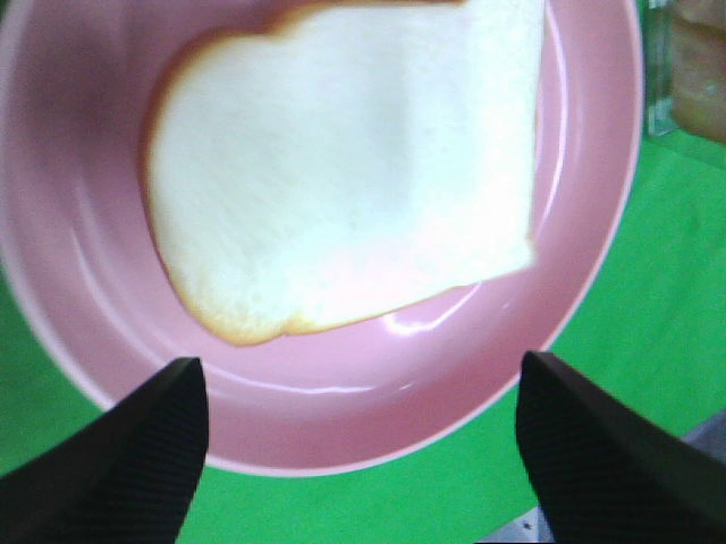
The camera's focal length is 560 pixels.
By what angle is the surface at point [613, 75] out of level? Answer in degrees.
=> 57
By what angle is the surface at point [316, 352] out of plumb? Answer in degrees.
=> 77
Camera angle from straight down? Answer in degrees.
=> 37
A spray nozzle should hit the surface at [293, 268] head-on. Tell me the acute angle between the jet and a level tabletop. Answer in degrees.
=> 89
